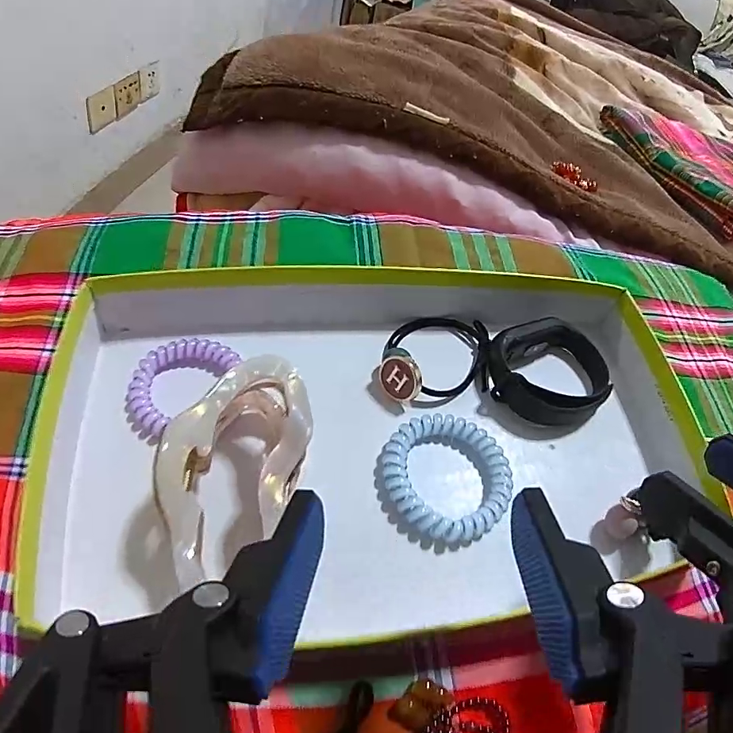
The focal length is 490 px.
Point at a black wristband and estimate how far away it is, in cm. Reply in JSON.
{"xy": [543, 407], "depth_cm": 21.3}
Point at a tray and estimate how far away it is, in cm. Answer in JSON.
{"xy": [94, 547], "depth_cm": 14.8}
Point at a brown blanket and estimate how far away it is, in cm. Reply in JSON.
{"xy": [485, 78], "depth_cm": 49.1}
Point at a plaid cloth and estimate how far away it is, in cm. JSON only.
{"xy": [732, 193], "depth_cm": 49.9}
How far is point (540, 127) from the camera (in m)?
0.500
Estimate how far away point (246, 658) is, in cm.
6.6
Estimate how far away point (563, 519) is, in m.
0.198
